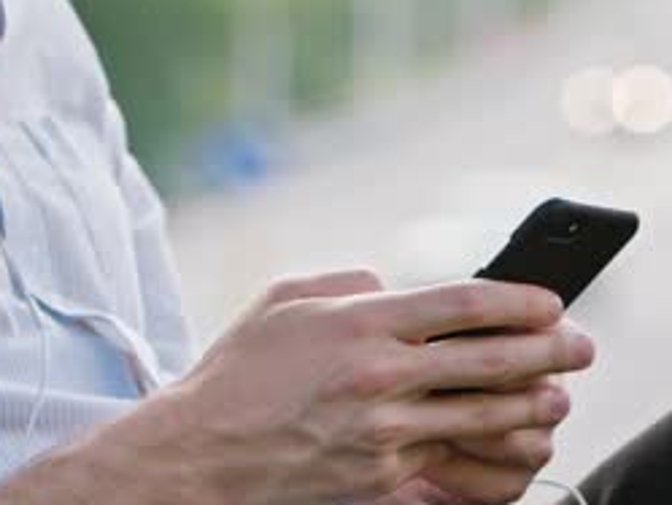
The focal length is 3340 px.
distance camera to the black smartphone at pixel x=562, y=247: 5 ft
